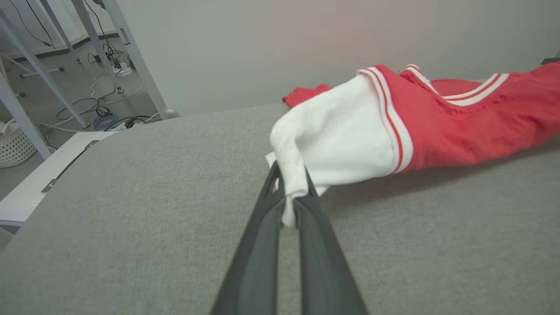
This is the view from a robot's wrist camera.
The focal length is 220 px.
From the viewpoint of this photo, point (195, 238) is 18.6 centimeters away.
Point (165, 179) lies at roughly 24.2 centimeters from the camera.
The range from the camera to point (183, 89) is 57.1 centimeters.
In camera coordinates, point (460, 45) has a depth of 55.4 centimeters.
Along the camera's viewing axis, point (507, 247) is 15.6 centimeters out.
From the lens, point (79, 47) is about 222.4 centimeters away.
